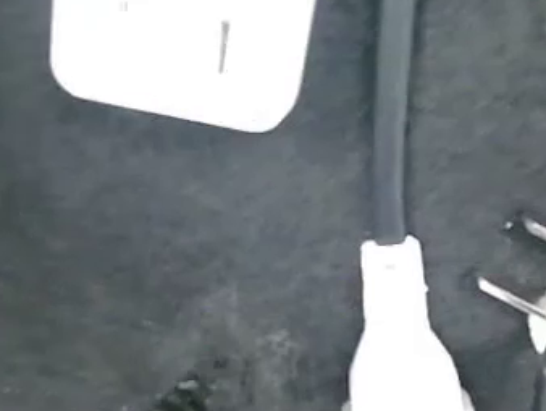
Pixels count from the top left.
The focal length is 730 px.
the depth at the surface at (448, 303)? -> Roughly 12.1 centimetres.
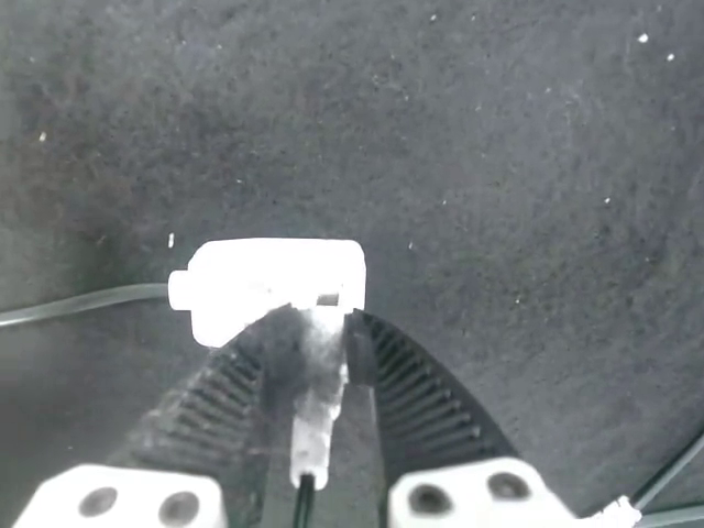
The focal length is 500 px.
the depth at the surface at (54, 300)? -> Roughly 13.9 centimetres.
